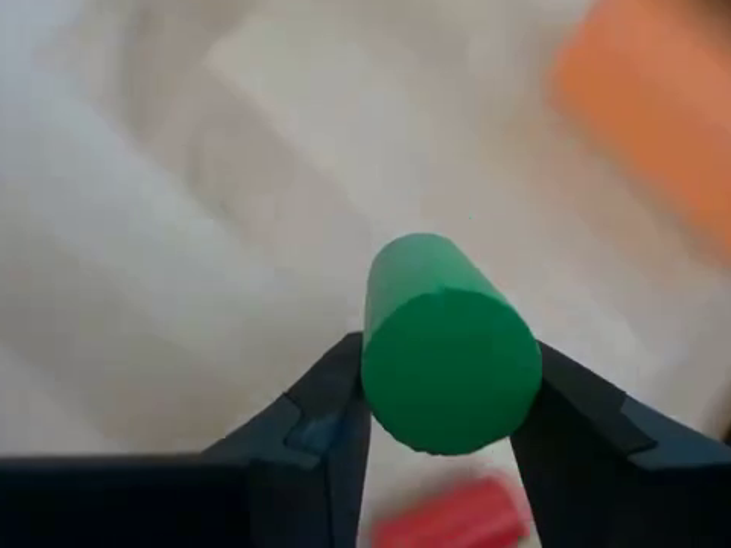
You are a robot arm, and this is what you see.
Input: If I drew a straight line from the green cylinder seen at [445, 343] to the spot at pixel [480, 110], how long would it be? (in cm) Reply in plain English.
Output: The Euclidean distance from the green cylinder seen at [445, 343] to the spot at pixel [480, 110] measures 19.2 cm.
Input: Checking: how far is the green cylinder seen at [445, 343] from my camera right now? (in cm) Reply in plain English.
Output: In camera coordinates, the green cylinder seen at [445, 343] has a depth of 7.6 cm.
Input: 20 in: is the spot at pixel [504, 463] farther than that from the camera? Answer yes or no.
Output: no
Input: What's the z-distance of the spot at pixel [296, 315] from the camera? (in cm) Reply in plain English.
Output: Along the camera's viewing axis, the spot at pixel [296, 315] is 21.6 cm out.
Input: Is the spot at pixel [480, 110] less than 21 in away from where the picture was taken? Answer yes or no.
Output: yes
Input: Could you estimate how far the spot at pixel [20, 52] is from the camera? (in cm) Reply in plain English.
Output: From the lens, the spot at pixel [20, 52] is about 21.4 cm away.
